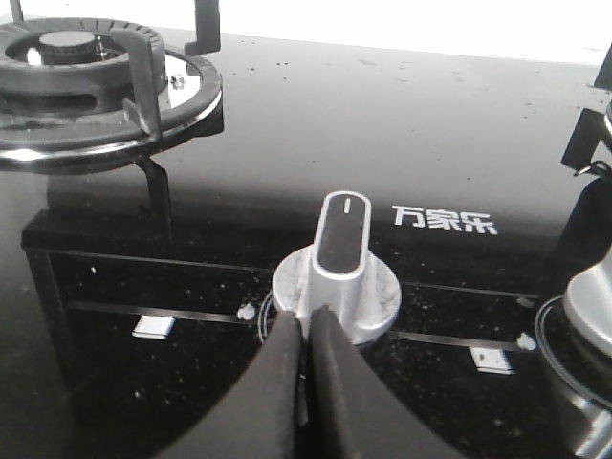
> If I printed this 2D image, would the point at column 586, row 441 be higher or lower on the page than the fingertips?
lower
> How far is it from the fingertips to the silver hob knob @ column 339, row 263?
2.5 cm
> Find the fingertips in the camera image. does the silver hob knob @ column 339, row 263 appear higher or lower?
higher
